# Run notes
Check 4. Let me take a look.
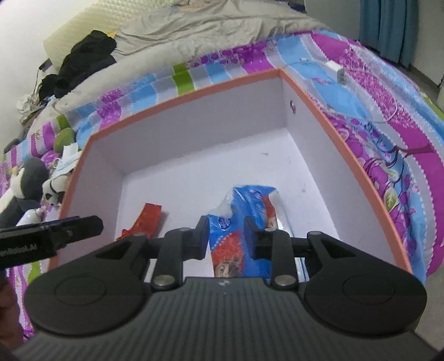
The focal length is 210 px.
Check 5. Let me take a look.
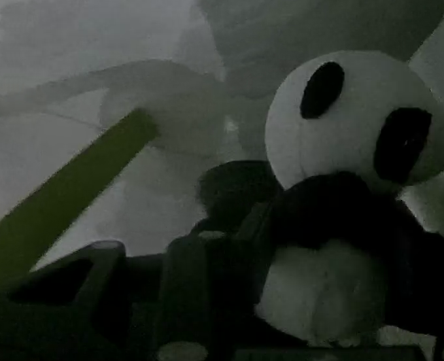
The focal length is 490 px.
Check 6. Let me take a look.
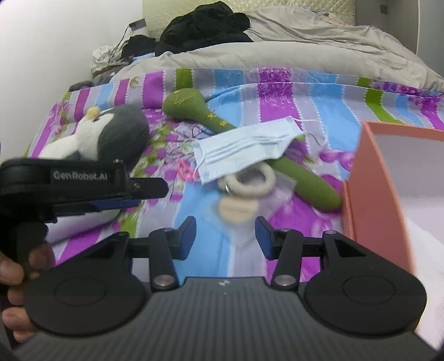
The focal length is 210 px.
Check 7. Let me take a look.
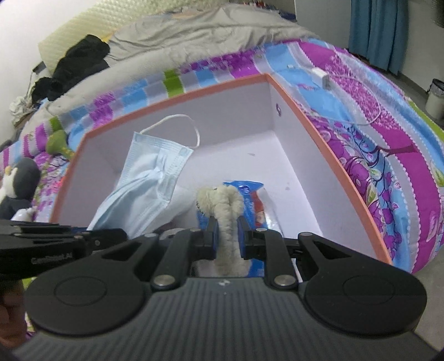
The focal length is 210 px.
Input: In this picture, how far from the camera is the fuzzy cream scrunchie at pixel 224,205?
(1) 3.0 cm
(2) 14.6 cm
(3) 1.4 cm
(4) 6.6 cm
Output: 2
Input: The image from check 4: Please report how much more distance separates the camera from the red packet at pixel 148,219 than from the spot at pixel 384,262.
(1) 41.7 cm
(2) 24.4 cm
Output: 2
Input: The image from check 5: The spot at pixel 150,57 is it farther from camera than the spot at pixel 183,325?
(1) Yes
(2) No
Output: 1
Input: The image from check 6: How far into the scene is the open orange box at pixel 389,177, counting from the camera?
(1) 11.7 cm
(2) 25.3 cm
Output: 1
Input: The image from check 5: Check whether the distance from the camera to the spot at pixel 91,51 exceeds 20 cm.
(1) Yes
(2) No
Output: 1
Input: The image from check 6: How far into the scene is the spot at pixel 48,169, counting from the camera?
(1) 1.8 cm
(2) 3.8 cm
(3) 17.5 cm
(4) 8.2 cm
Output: 4
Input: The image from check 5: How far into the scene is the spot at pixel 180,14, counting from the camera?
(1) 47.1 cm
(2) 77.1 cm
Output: 1
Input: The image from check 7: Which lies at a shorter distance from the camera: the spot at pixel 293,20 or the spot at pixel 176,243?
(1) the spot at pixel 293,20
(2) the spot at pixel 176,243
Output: 2
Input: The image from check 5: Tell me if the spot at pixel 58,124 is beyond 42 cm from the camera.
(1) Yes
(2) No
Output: 1
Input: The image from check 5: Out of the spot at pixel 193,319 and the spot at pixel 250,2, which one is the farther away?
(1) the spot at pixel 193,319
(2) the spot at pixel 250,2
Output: 2
